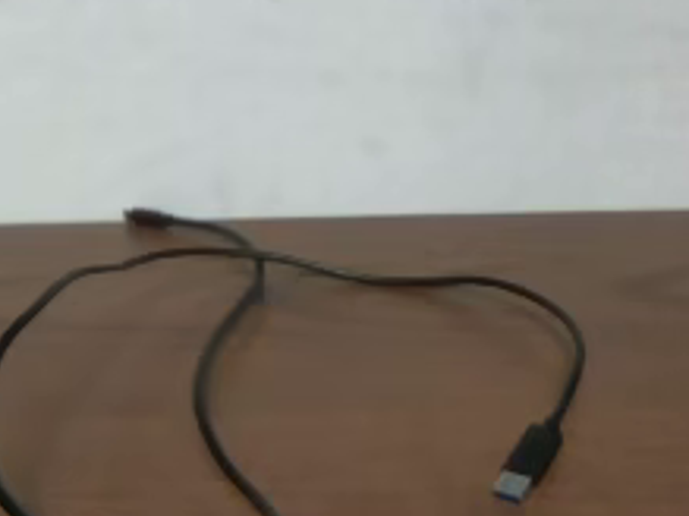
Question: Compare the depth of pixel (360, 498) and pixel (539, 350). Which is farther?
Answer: pixel (539, 350)

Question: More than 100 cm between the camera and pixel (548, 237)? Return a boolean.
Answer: false

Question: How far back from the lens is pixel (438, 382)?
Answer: about 45.3 cm

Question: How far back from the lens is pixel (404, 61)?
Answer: about 58.6 cm

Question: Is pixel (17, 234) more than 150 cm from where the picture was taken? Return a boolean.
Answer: false

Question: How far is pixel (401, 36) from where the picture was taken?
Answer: about 58.0 cm

